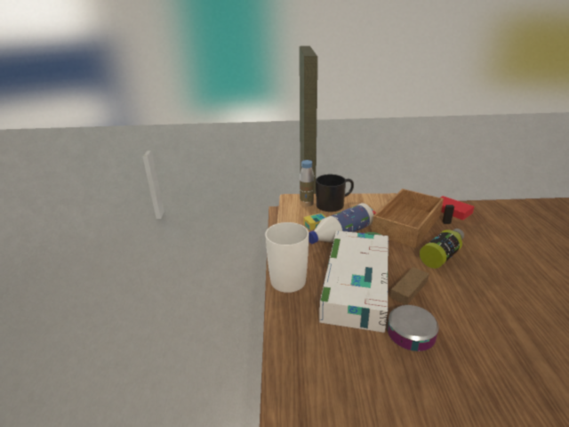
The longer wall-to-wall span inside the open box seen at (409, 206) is 18.5 cm.
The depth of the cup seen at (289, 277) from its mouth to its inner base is 11.7 cm.
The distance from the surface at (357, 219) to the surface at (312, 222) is 12.0 cm.
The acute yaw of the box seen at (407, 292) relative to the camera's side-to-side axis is 48°.
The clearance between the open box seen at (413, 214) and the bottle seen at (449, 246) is 3.2 cm.
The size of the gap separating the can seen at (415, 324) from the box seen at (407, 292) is 3.3 cm.
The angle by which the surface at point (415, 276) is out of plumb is 90°.
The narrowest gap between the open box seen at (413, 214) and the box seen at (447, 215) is 1.4 cm.
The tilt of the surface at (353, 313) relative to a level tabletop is 90°.
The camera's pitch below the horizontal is 29°.
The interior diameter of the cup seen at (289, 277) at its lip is 8.4 cm.
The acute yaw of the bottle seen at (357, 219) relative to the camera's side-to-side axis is 36°.
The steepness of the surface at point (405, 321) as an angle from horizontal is 0°.
